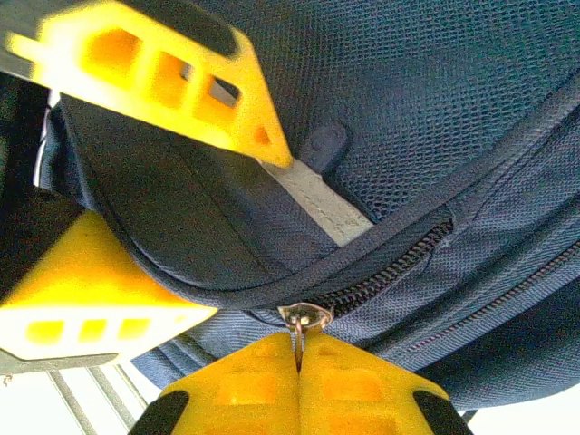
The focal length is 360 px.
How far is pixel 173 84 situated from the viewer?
0.078 meters

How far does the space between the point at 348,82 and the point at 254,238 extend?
5.1 cm

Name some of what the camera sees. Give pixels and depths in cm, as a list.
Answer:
- zip (399, 263): 8.7 cm

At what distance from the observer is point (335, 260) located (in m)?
0.085

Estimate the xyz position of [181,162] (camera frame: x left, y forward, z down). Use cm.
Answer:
(3.3, 11.0, -1.8)

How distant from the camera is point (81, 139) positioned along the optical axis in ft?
0.387

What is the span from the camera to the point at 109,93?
71 mm

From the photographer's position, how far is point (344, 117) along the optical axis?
98mm

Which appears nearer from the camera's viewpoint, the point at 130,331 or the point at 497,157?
the point at 497,157

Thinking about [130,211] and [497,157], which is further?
[130,211]

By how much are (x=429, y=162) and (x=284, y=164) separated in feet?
0.120

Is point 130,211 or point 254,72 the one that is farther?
point 130,211

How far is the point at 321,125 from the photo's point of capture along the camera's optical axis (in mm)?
100

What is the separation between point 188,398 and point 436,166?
7.3 cm

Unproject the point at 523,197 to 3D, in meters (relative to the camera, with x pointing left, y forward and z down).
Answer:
(-0.058, 0.088, -0.006)

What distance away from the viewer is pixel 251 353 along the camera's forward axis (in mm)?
78

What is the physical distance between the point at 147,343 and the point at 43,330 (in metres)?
0.030

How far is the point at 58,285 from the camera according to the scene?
0.100 metres
